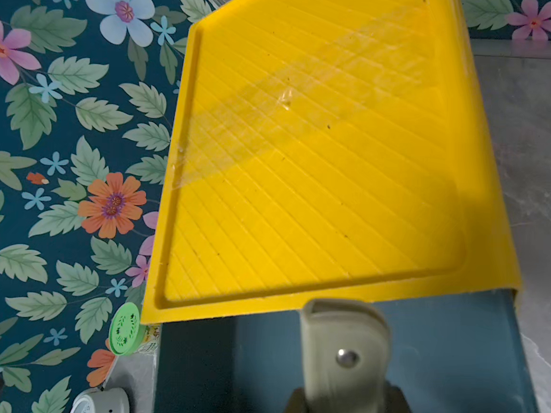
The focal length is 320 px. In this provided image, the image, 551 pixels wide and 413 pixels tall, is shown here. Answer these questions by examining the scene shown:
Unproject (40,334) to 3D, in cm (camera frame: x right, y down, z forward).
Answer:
(-35.8, 19.0, 57.9)

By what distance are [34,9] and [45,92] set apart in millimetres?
90

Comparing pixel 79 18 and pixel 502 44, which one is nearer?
pixel 502 44

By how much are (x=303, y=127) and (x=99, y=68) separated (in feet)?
1.552

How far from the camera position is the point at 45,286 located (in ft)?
1.857

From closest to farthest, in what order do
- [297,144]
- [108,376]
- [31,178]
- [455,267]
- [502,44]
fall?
[455,267] → [297,144] → [502,44] → [31,178] → [108,376]

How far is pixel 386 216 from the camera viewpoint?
0.389 feet

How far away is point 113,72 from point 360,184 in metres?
0.519

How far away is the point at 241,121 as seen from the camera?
192mm

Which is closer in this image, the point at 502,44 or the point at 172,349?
the point at 172,349

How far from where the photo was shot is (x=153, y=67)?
1.869 feet

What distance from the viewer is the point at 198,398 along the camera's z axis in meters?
0.197

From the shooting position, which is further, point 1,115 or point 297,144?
point 1,115

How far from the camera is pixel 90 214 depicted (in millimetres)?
575

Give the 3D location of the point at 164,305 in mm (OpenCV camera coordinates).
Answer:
(-57, 50, 184)

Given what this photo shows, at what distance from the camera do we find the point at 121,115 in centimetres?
56.2

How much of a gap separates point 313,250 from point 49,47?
51.2cm

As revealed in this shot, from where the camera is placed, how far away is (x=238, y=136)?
190mm

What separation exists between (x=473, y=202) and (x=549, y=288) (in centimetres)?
23.4

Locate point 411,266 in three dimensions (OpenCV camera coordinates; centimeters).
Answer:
(4.9, 2.0, 10.7)

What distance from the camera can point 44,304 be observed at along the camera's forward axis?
1.872 feet

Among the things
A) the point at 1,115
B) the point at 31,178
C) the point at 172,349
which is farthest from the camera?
the point at 31,178
